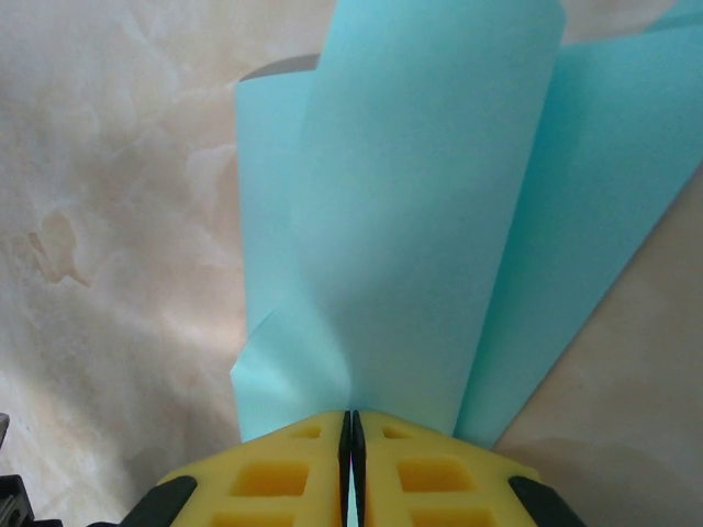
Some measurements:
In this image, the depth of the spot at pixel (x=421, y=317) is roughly 7.9 cm.
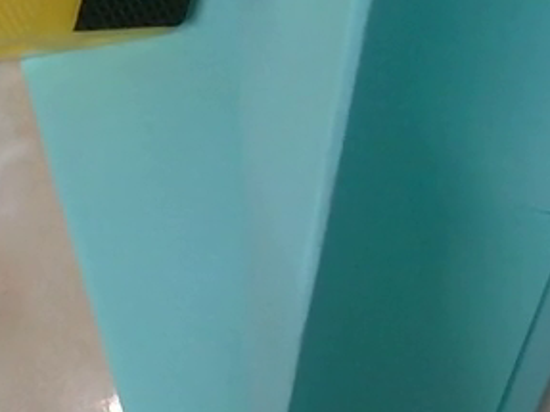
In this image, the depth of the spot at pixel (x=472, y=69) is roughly 9.2 cm.
